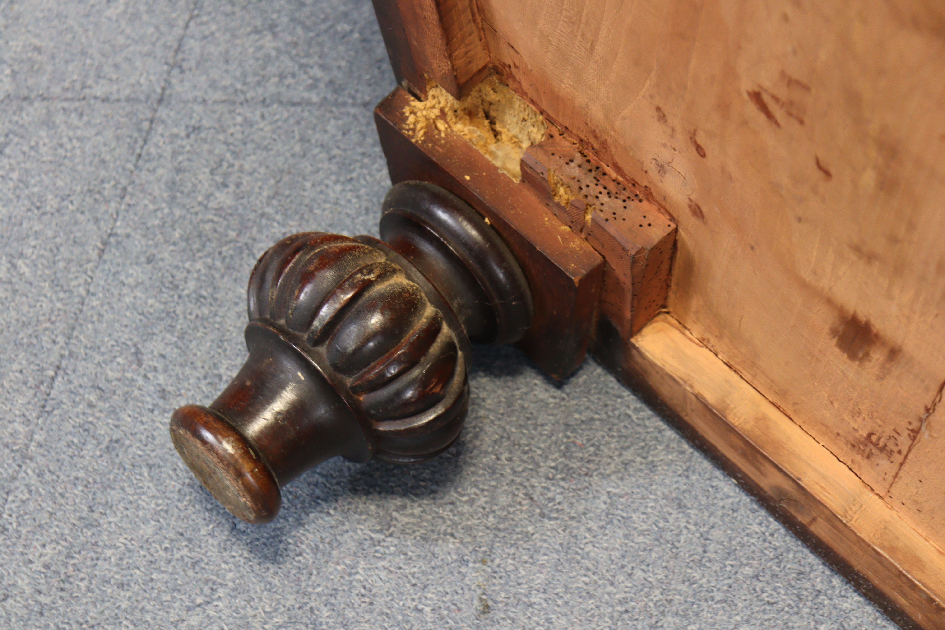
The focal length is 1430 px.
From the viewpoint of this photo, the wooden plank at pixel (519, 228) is 55.3 centimetres away.
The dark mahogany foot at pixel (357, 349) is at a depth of 52.9 centimetres.
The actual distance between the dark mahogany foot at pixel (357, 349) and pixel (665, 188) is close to 12.8 centimetres.
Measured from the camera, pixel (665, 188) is 52.8 centimetres away.
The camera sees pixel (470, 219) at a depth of 56.6 centimetres.
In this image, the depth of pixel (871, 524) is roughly 54.2 centimetres.
